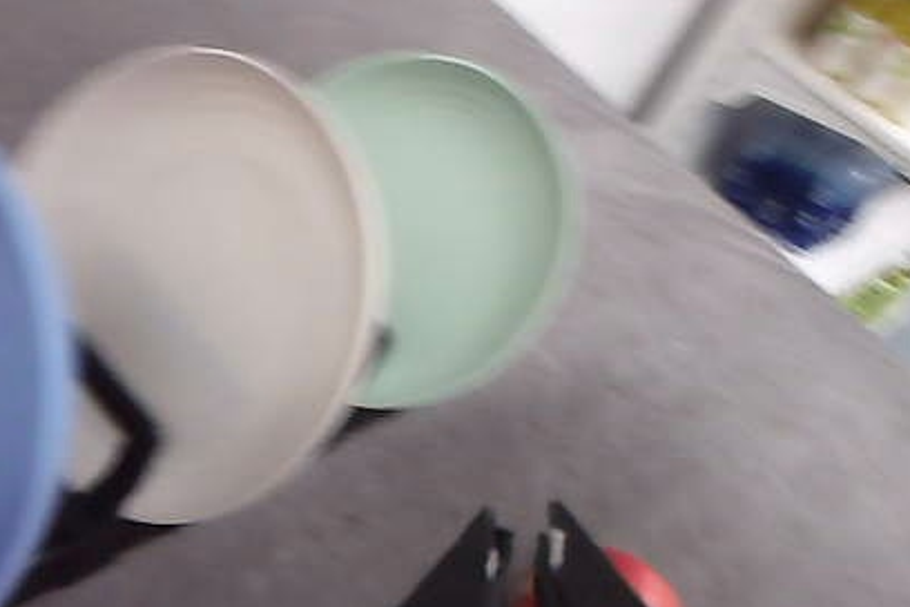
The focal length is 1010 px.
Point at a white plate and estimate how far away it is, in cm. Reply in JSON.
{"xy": [210, 213], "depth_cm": 47.2}
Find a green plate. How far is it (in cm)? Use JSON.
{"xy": [469, 168], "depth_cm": 58.8}
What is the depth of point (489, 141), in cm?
58.2
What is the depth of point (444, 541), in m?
0.547
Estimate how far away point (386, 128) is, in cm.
59.9
